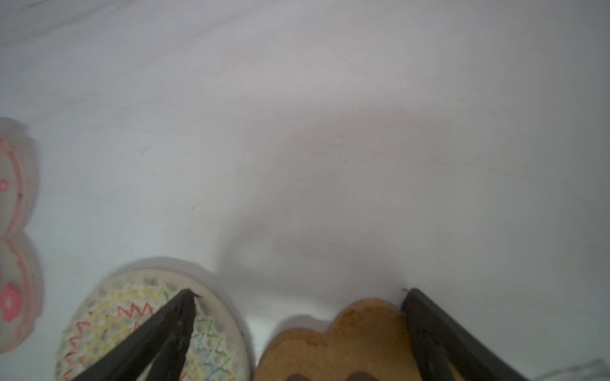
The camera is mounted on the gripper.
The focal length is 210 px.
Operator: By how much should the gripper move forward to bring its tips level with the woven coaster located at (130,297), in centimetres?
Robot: 1.0 centimetres
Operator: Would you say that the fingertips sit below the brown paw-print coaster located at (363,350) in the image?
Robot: no
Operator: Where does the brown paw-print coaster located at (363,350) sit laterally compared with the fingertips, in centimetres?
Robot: right: 3.0 centimetres
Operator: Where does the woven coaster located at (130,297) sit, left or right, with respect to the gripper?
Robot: left
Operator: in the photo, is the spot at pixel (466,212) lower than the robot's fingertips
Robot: no
